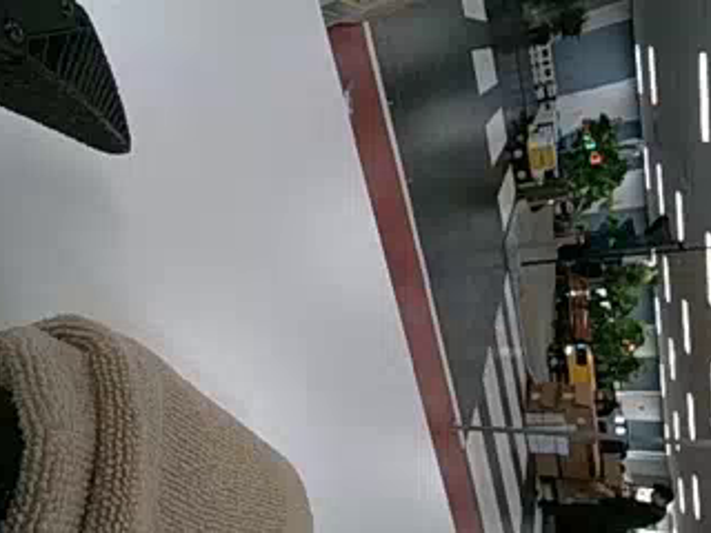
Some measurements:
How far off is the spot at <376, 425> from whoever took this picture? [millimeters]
464 mm
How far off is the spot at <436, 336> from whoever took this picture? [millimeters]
3517 mm
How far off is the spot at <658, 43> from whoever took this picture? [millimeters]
8870 mm
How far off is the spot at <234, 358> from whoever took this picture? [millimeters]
288 mm
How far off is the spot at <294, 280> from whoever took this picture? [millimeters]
359 mm
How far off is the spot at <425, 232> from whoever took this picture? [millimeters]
3506 mm
